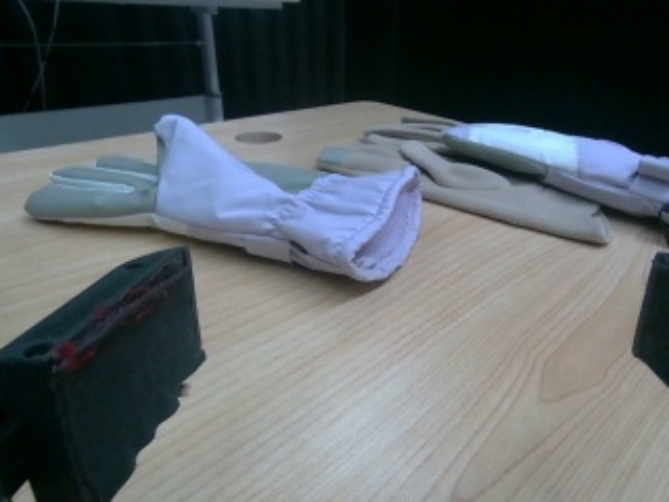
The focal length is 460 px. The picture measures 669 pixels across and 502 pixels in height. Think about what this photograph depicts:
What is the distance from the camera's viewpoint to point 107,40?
50.00 inches

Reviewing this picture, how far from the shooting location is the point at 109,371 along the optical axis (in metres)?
0.065

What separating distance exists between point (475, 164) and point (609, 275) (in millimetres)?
169

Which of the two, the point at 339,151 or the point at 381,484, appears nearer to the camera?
the point at 381,484

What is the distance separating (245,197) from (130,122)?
1.313 m

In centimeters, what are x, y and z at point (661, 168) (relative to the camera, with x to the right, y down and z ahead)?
(22.3, -5.6, 28.9)

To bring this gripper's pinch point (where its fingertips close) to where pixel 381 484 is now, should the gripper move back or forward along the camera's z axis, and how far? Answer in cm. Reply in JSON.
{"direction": "forward", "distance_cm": 3.0}

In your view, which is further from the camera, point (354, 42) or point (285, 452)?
point (354, 42)

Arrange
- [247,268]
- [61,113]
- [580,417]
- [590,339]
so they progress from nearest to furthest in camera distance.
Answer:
[580,417] < [590,339] < [247,268] < [61,113]

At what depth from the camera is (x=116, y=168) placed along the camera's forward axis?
339 millimetres

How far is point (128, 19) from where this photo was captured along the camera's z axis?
1.281 metres

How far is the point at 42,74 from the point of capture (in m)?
1.231

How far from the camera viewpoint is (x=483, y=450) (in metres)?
0.152

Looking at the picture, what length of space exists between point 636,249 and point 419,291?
15.9 centimetres

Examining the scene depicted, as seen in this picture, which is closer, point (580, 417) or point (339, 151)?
point (580, 417)

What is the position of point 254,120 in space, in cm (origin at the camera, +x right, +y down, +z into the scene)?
(-9.6, -15.9, 56.1)

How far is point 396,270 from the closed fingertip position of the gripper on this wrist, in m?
0.143

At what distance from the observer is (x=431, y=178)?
1.190 ft

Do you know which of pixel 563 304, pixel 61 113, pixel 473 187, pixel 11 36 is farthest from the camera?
pixel 61 113

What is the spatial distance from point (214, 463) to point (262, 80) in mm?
1493

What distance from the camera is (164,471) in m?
0.148

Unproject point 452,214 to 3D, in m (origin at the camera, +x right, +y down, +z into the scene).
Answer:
(0.087, -0.027, 0.326)

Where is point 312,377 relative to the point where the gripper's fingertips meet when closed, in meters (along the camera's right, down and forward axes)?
(-0.028, 0.043, 0.071)

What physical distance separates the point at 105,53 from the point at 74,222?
1.198 m

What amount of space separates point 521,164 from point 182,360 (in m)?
0.325

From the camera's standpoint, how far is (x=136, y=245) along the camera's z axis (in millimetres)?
280

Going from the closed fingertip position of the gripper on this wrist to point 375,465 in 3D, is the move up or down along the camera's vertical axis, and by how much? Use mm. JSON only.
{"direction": "down", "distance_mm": 63}
